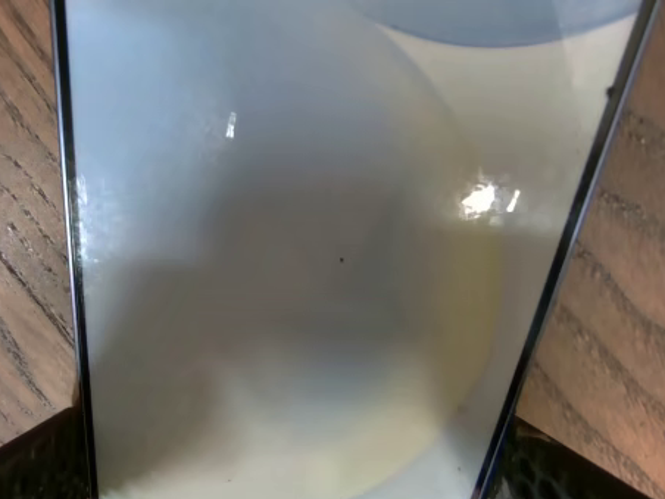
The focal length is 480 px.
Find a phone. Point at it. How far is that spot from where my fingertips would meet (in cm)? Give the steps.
Where the fingertips would meet: at (289, 434), depth ≈ 9.5 cm
Phone: at (333, 152), depth ≈ 7.2 cm
Forward = object depth − fingertip depth = 7.2 − 9.5 = -2.3 cm
Right of the fingertips ≈ 0.7 cm
Down from the fingertips ≈ -5.1 cm
Total distance = √(forward² + right² + down²) = √((-2.3)² + 0.7² + (-5.1)²) = 5.6 cm
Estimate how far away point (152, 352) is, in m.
0.083
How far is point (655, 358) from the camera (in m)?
0.093
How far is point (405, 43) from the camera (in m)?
0.066
